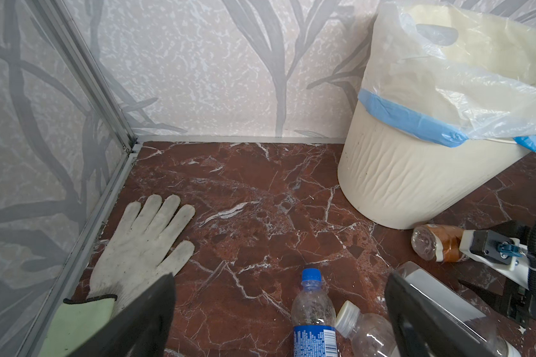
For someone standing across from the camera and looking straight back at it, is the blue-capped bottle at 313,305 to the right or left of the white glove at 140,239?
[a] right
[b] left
b
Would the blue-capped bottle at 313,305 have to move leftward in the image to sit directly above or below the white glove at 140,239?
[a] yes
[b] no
a
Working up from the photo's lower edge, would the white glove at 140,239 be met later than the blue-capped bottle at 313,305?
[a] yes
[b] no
a
